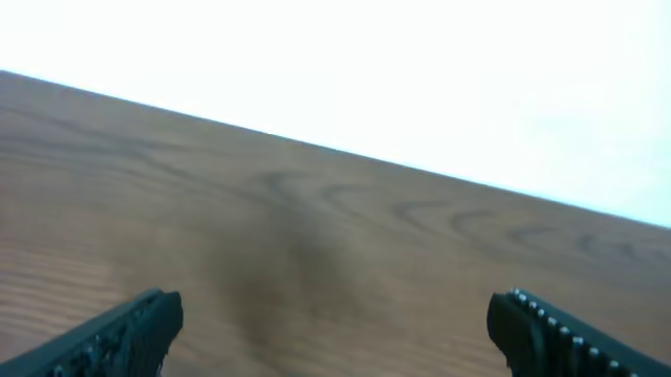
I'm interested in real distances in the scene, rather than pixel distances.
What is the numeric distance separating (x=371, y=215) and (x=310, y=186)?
0.099 m

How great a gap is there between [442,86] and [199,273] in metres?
0.399

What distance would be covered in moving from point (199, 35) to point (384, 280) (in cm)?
40.0

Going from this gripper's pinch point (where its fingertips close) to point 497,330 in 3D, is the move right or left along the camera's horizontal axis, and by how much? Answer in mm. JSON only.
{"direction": "right", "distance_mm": 48}

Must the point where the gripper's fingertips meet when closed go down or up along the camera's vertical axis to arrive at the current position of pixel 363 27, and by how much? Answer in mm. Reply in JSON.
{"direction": "up", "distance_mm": 236}

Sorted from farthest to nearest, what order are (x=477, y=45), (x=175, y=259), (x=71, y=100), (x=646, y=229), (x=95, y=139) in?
(x=646, y=229) → (x=71, y=100) → (x=95, y=139) → (x=477, y=45) → (x=175, y=259)

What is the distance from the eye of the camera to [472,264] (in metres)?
0.487

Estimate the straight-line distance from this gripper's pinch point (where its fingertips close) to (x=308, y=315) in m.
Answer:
0.308

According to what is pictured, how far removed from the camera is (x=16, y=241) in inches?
14.07

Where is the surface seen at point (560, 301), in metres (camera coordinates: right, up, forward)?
(0.318, -0.160, 0.482)

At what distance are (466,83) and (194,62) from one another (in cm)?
38.0

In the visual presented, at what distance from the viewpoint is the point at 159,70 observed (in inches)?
19.12

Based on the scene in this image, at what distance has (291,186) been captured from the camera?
499 millimetres

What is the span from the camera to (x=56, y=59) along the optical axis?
48.4cm

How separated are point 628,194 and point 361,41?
1.855ft

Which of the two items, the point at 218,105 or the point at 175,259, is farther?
the point at 218,105

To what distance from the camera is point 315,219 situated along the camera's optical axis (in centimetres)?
47.2

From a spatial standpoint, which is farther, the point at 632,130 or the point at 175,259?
the point at 632,130

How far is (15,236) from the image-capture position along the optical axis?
360mm

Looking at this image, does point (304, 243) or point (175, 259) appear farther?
point (304, 243)

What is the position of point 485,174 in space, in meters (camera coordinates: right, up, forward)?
(0.259, 0.026, 0.596)

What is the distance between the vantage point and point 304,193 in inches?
19.56

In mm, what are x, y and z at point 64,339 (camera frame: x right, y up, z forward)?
(-53, -29, 65)

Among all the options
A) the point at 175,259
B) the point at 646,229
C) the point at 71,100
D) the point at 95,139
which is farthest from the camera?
the point at 646,229

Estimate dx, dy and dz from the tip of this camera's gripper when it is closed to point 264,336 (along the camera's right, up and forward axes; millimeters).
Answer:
(-76, -121, 261)

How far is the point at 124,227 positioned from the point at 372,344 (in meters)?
0.316

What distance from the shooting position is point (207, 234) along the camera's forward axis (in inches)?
16.41
